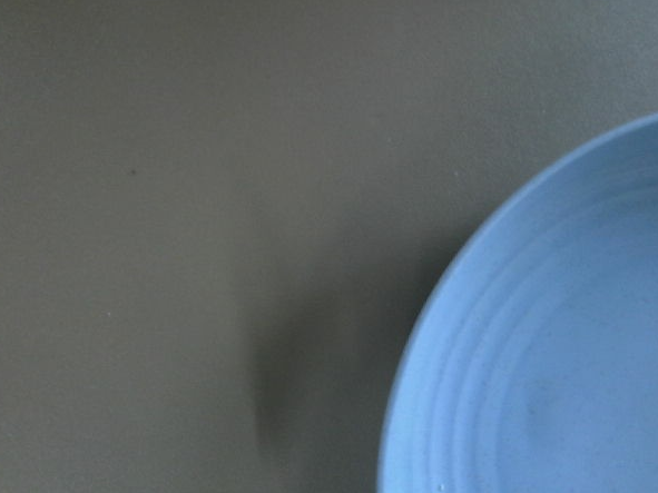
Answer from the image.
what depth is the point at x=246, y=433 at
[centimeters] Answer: 17.1 cm
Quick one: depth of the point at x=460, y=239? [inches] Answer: 6.9 in
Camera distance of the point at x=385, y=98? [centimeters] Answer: 17.3 cm
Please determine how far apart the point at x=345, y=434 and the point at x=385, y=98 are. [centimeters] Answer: 11.3 cm
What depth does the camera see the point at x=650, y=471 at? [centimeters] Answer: 17.7 cm
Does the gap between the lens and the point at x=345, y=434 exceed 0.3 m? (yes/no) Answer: no
